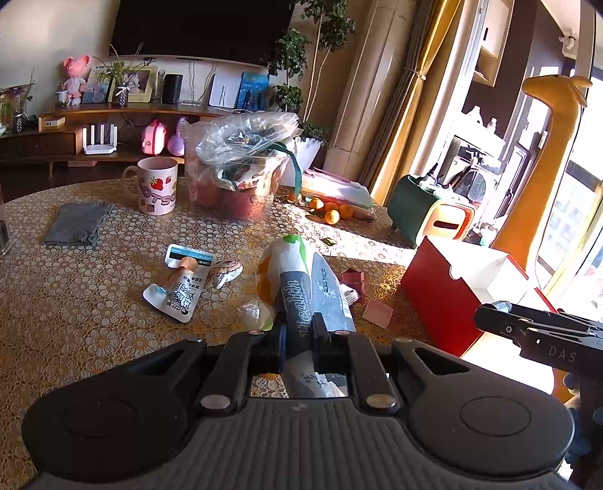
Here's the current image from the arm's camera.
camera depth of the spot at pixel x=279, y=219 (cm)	58.9
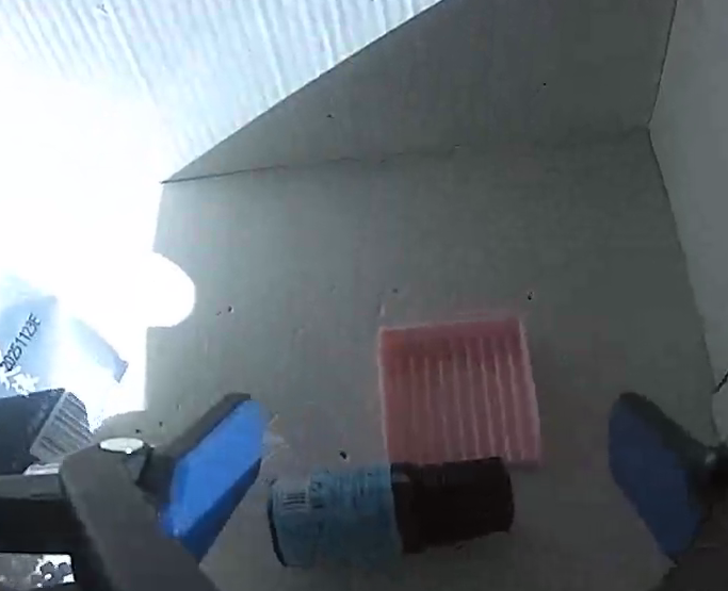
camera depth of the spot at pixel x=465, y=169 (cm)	25.9
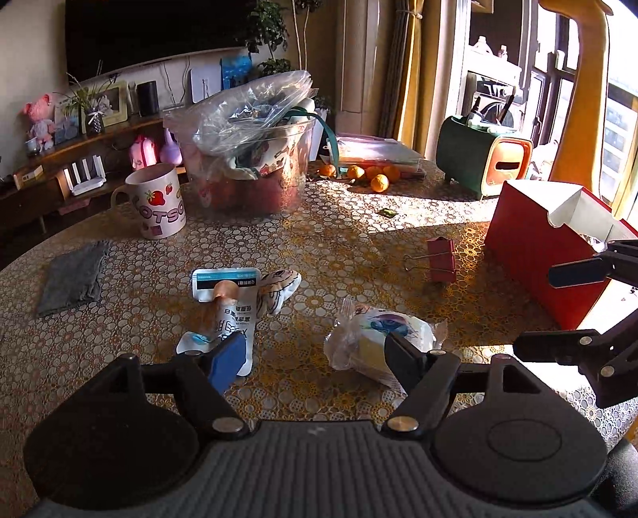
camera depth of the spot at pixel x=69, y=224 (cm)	126.3
